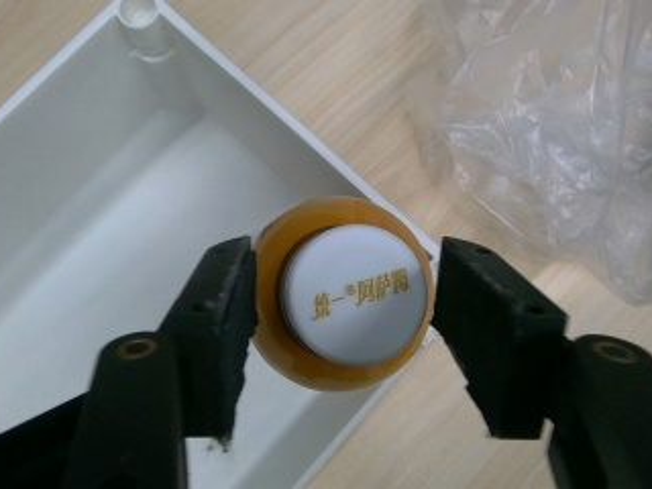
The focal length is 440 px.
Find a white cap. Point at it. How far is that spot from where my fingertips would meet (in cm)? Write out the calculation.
Where the fingertips would meet: at (345, 274), depth ≈ 11.4 cm
White cap: at (353, 292), depth ≈ 7.7 cm
Ahead = object depth - fingertip depth = 7.7 - 11.4 = -3.7 cm
Right of the fingertips ≈ -0.2 cm
Down from the fingertips ≈ 0.1 cm
Distance = √(ahead² + right² + down²) = √((-3.7)² + (-0.2)² + 0.1²) = 3.7 cm
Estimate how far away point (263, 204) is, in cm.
26.0
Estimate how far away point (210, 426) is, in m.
0.072
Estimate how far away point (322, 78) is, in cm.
27.1
